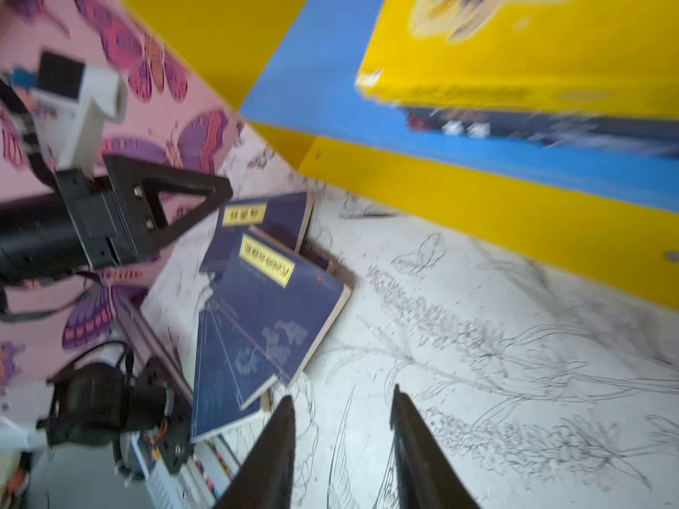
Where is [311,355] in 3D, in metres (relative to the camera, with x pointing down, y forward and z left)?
(0.112, 0.343, 0.033)

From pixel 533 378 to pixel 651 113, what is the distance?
0.696ft

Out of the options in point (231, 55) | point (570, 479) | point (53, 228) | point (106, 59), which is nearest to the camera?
point (53, 228)

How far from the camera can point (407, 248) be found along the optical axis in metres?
0.351

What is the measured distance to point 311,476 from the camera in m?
0.319

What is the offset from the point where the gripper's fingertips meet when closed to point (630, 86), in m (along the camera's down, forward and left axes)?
(-0.104, 0.004, -0.104)

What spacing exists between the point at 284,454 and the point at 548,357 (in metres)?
0.260

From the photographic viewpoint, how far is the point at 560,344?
0.807ft

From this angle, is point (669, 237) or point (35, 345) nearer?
point (669, 237)

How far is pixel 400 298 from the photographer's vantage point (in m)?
0.333

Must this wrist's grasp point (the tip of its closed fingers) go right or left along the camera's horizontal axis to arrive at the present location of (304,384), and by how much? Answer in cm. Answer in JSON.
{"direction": "left", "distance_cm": 4.4}

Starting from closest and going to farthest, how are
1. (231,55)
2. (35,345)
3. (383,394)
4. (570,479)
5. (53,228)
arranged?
(53,228), (570,479), (383,394), (231,55), (35,345)

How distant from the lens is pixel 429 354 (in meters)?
0.298

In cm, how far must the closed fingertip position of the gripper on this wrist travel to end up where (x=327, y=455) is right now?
27.1

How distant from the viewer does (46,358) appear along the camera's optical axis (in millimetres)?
599

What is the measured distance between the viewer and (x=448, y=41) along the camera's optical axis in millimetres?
142

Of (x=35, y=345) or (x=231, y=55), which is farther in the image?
(x=35, y=345)

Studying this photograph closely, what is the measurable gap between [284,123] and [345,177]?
13.0cm

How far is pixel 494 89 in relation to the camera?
0.425ft

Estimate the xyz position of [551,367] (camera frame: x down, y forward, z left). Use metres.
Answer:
(0.090, 0.244, -0.180)

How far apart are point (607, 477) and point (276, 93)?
46.0 centimetres

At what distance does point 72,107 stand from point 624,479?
0.460m

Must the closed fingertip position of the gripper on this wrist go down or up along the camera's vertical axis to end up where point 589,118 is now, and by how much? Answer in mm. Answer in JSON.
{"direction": "up", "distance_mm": 109}

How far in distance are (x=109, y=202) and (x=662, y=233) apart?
409 mm

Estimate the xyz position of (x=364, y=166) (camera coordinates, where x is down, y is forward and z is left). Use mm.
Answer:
(-121, 418, -37)

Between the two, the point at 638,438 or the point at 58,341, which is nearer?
the point at 638,438

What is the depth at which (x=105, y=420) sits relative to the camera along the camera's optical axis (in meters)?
0.363
